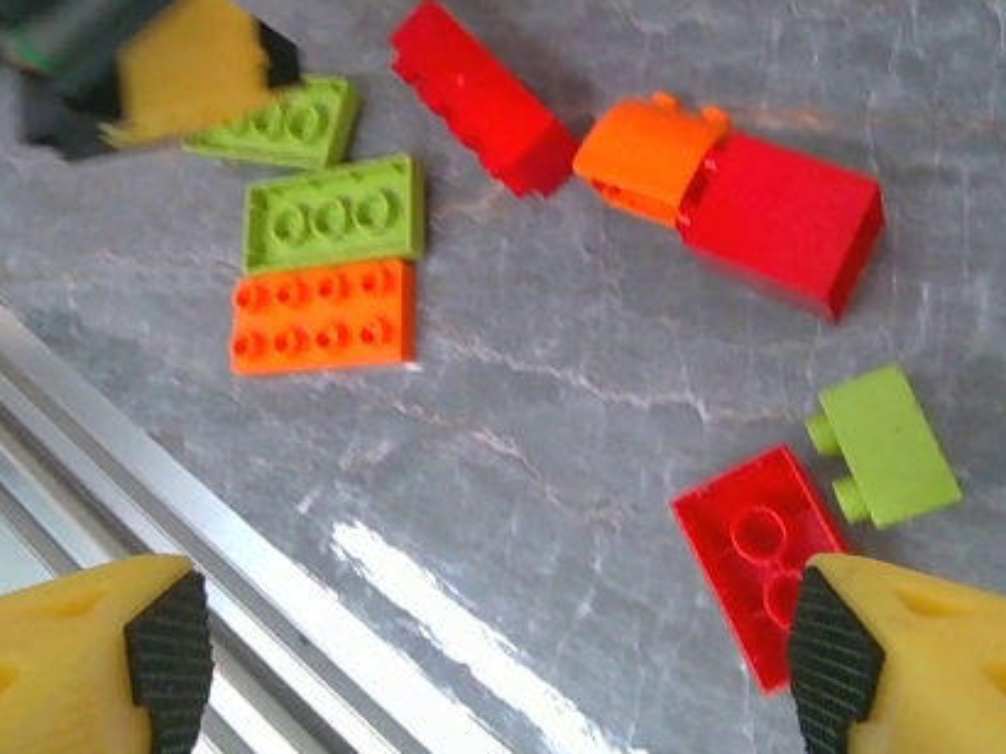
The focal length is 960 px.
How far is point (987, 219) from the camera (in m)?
0.241
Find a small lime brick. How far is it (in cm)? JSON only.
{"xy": [889, 444], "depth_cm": 20.9}
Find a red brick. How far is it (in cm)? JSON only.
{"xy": [767, 564], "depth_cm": 22.4}
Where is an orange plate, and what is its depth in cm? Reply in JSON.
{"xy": [326, 317], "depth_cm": 30.4}
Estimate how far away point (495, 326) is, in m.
0.289
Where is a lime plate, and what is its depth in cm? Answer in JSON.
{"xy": [334, 211], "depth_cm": 31.6}
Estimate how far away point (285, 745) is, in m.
0.283
